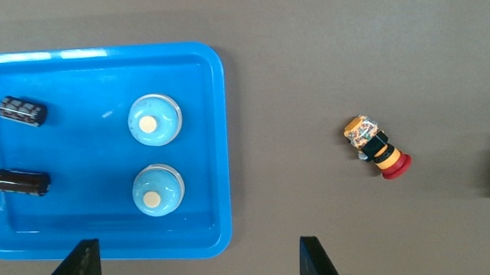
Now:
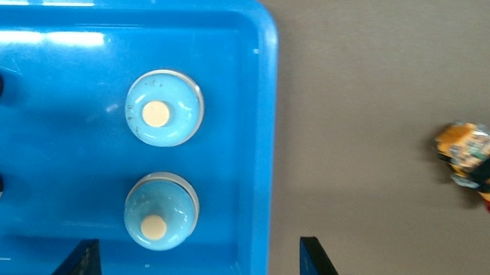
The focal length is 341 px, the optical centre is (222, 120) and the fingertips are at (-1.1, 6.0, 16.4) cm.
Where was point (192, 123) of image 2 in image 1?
[173, 128]
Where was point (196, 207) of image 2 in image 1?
[181, 186]
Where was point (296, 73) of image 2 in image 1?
[242, 89]
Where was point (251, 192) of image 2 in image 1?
[216, 172]
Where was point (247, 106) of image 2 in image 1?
[209, 114]
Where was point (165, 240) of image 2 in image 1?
[160, 208]
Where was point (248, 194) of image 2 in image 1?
[215, 176]
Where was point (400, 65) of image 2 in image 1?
[313, 79]
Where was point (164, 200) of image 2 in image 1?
[158, 182]
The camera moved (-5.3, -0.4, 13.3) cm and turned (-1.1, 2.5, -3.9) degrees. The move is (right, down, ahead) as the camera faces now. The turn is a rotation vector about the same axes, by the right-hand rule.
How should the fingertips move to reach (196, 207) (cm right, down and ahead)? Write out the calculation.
Match in image 1: (181, 186)
Lens distortion: small
Without the rotation = (181, 186) rotated by (1.1, -2.5, 3.9) degrees = (162, 176)
Shift in x = 162 - 196 = -34 px
Pixels from centre = 162 - 222 = -60 px
Depth = (focal length · move right - pixels from centre · move ahead) / shift = (341 · (-5.3) - (-60) · 13.3) / (-34) = (-1807.3 - (-798)) / (-34) = -1009.3 / (-34) = 29.7 cm
Right of the camera = (x - centre x) · depth / focal length = (196 - 222) · 29.7 / 341 = -2.3 cm
Down from the camera = (y - centre y) · depth / focal length = (207 - 120) · 29.7 / 341 = 7.6 cm
From the fingertips = (right, down, depth) - fingertips = (-2.3, 7.6, 29.7) - (-1.1, 6.0, 16.4) = (-1.2, 1.6, 13.3) cm
Between the fingers? no
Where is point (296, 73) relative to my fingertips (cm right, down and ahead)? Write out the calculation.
Match in image 1: (242, 89)
Lens distortion: small
Without the rotation = (242, 89) rotated by (1.1, -2.5, 3.9) degrees = (229, 83)
Shift in x = 229 - 296 = -67 px
Pixels from centre = 229 - 222 = 7 px
Depth = (focal length · move right - pixels from centre · move ahead) / shift = (341 · (-5.3) - 7 · 13.3) / (-67) = (-1807.3 - 93.1) / (-67) = -1900.4 / (-67) = 28.4 cm
Right of the camera = (x - centre x) · depth / focal length = (296 - 222) · 28.4 / 341 = 6.2 cm
Down from the camera = (y - centre y) · depth / focal length = (73 - 120) · 28.4 / 341 = -3.9 cm
From the fingertips = (right, down, depth) - fingertips = (6.2, -3.9, 28.4) - (-1.1, 6.0, 16.4) = (7.3, -9.9, 12.0) cm
Between the fingers? no
